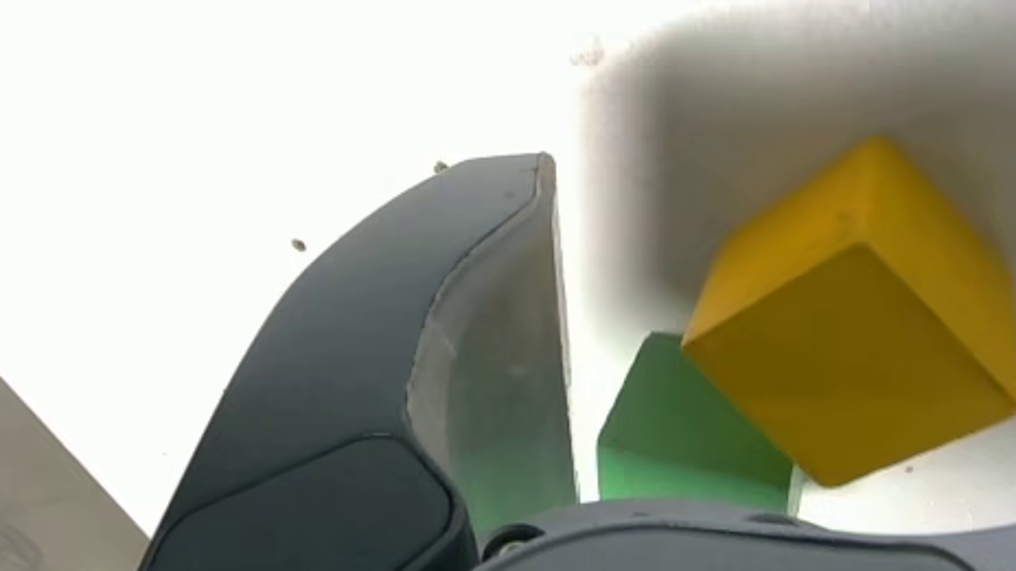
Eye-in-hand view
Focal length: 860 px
For this image, determine the depth of the solid green cube at (x=673, y=438).
Roughly 176 mm from the viewpoint.
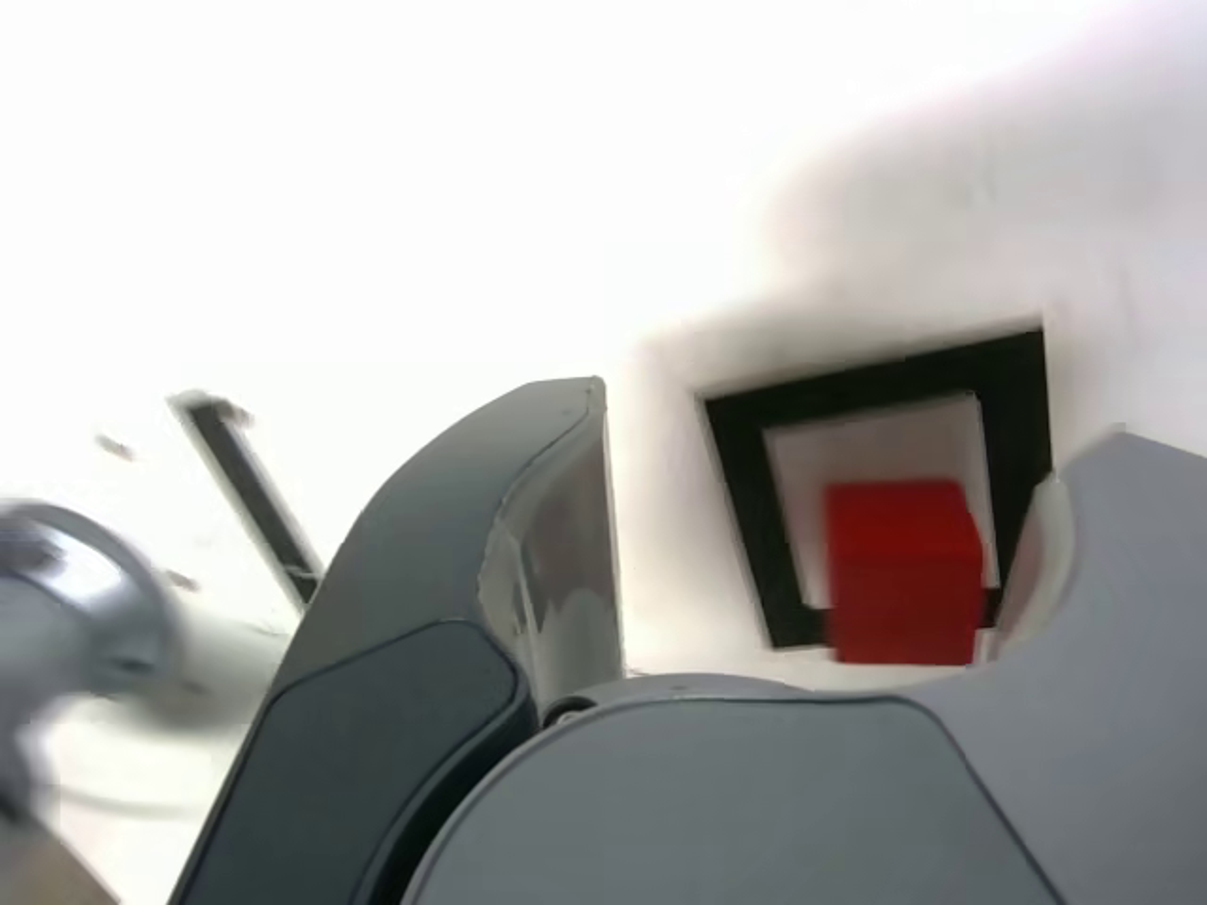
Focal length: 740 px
For this image, determine the depth of the red cube.
Roughly 207 mm from the viewpoint.
